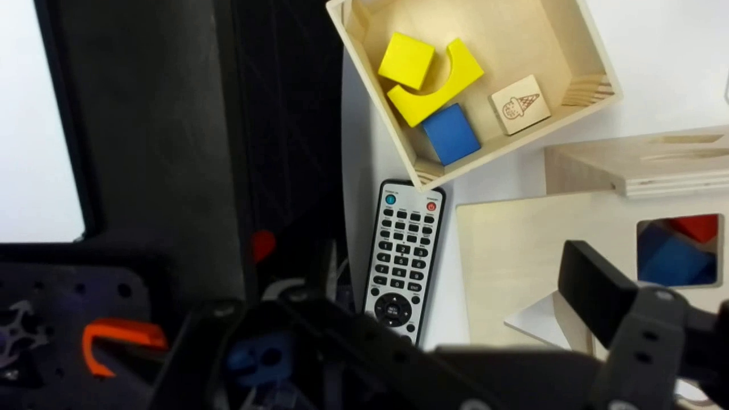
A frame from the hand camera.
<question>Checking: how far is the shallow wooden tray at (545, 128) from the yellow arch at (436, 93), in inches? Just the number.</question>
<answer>3.0</answer>
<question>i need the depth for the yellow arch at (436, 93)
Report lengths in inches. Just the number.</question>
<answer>11.4</answer>
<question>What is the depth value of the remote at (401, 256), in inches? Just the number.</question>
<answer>12.9</answer>
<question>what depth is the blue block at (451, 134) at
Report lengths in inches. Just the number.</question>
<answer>12.0</answer>
